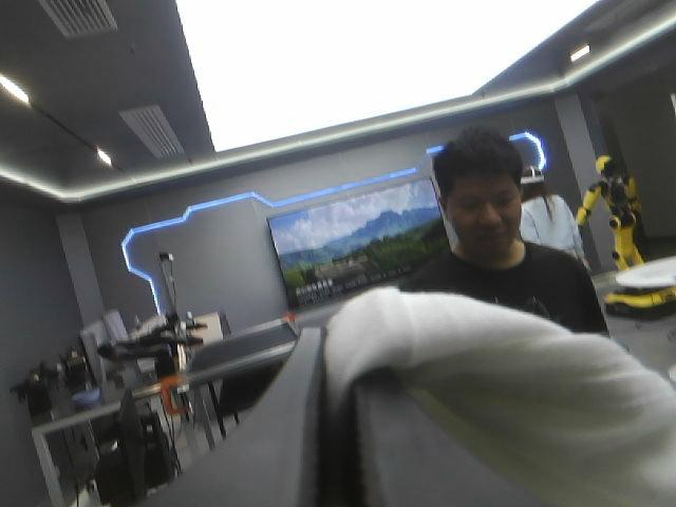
<question>Please compare point (x=155, y=394) and point (x=345, y=276) and say which is nearer to the camera.</question>
<answer>point (x=155, y=394)</answer>
<question>Please compare point (x=393, y=424) and point (x=105, y=212) and say which is nearer to the camera.</question>
<answer>point (x=393, y=424)</answer>
<question>Please compare point (x=224, y=230) and point (x=76, y=106) and say which is nearer to the camera.</question>
<answer>point (x=76, y=106)</answer>
<question>Range to point (x=353, y=239)? (in meters)</question>
<answer>4.89m</answer>
<question>In three-dimensional space, how far apart are point (x=353, y=239) and point (x=393, y=424)? (in meters)</question>
<answer>4.82m</answer>
<question>How long would a straight line from point (x=224, y=230) to point (x=76, y=106) be? (in meters)</question>
<answer>1.91m</answer>
<question>How far off is point (x=155, y=394) from point (x=345, y=276)? (in meters)</question>
<answer>2.73m</answer>
